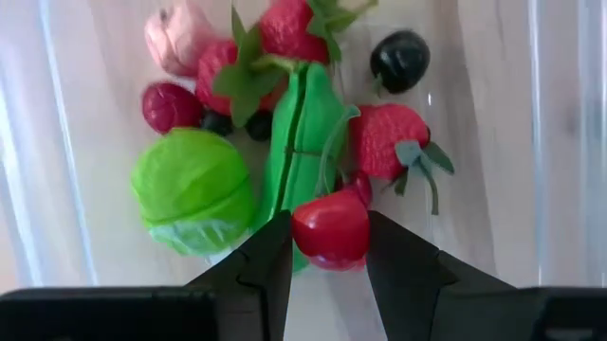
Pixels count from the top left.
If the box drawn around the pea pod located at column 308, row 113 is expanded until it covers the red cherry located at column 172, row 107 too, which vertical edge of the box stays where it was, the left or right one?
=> right
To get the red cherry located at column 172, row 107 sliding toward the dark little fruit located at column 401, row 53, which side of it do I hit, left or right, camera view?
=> left
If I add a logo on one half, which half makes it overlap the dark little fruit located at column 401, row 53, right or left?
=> right
